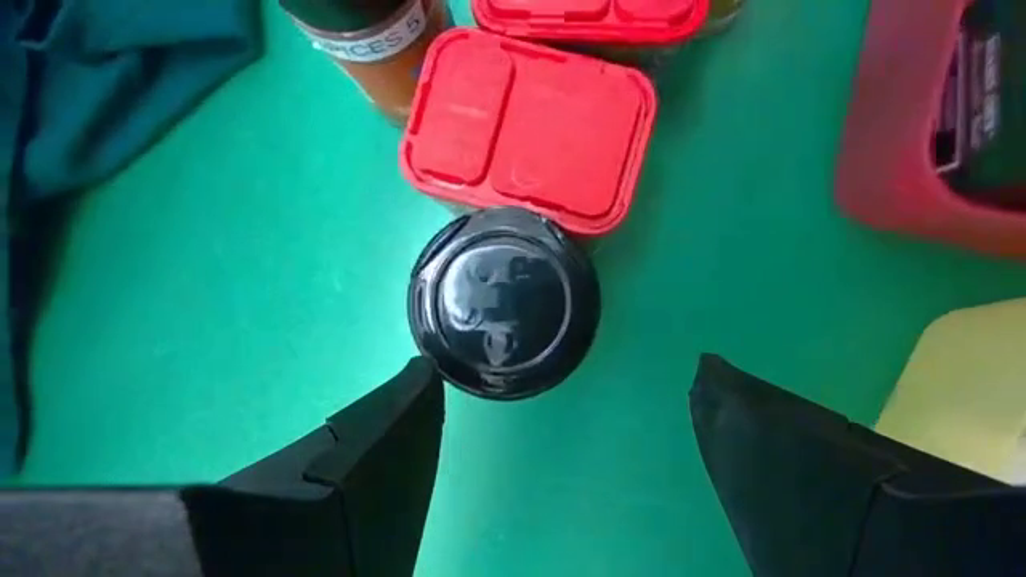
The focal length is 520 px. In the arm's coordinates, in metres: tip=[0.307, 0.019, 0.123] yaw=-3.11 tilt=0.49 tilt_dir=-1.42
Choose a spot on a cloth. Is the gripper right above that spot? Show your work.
Cloth: at (113, 64)
Spot straight below the gripper: (565, 383)
Gap right in the image ≈ -0.186 m
Gap up in the image ≈ 0.131 m
Image right, in the arm's axes = (cos(yaw), sin(yaw)) = (cos(-3.11), sin(-3.11)) = (-1.000, -0.032)
Image up, in the arm's axes = (-sin(yaw), cos(yaw)) = (0.032, -1.000)
Move = gap right × image right + gap up × image up = -0.186 × (-1.000, -0.032) + 0.131 × (0.032, -1.000) = (0.190, -0.125) m
New position = tip + move = (0.307, 0.019) + (0.190, -0.125) = (0.497, -0.106) m
Length of the move = √(0.190² + (-0.125)²) = 0.227 m
Lined up (within 0.02 m)? 0.227 ≥ 0.02, so no
